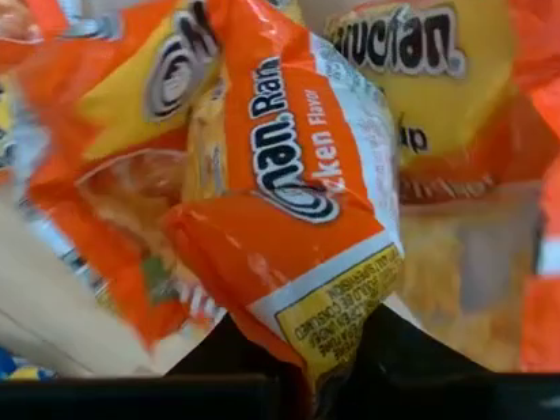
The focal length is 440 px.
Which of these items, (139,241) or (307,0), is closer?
(139,241)

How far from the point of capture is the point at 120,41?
99 mm

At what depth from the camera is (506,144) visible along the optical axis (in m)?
0.092

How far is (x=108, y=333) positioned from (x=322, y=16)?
0.245m

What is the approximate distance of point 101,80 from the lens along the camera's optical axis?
0.329ft

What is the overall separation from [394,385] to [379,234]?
0.025m

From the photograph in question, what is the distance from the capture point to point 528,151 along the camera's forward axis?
0.089 meters

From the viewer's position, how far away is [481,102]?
0.093 metres

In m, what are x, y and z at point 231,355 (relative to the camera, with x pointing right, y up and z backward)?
(-0.007, -0.021, -0.063)

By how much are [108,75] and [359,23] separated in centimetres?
6.6

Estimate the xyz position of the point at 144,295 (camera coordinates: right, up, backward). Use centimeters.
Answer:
(-3.9, -2.5, -12.7)

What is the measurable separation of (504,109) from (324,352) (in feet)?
0.199

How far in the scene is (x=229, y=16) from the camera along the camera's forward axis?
0.103 metres

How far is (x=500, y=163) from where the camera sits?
9.5cm

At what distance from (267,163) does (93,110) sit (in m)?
0.051

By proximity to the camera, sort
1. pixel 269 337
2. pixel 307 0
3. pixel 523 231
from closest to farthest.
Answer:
pixel 269 337 < pixel 523 231 < pixel 307 0

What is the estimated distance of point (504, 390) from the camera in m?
0.035

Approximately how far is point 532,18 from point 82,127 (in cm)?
9.9

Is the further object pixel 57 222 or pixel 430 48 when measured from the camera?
pixel 57 222

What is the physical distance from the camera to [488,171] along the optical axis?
0.098 meters

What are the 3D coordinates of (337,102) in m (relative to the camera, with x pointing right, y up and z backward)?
(0.011, 0.021, -0.088)

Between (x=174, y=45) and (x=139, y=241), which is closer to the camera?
(x=174, y=45)

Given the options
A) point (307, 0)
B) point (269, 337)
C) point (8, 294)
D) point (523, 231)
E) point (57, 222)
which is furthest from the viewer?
point (8, 294)
